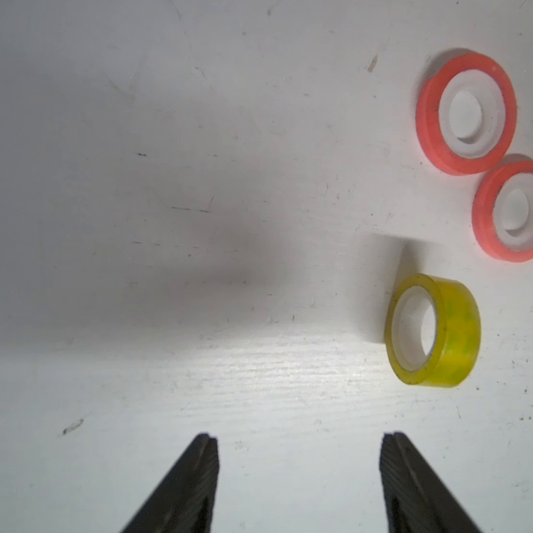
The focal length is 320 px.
How deep is the tape @ (465, 108) relative to the fingertips, in the gripper's pointing direction? Measure in mm. Return JSON.
=> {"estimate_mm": 119}
How far is the tape @ (465, 108) laterally from where the fingertips are? Measure in mm. Return JSON. Use signs: + is right.
=> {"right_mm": 84}
In the wrist camera image, does the gripper need to move up or down to point straight at the tape @ (465, 108)? Return JSON.
=> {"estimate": "up"}
